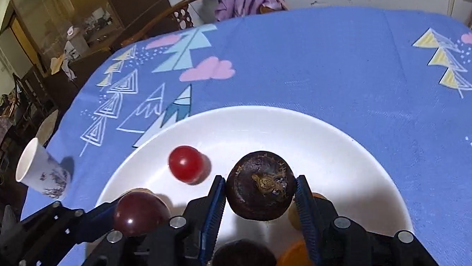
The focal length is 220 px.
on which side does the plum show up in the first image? left
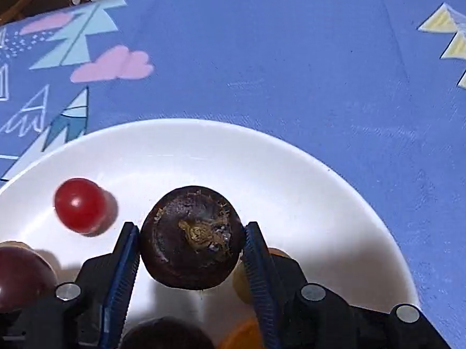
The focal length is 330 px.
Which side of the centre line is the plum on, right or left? left
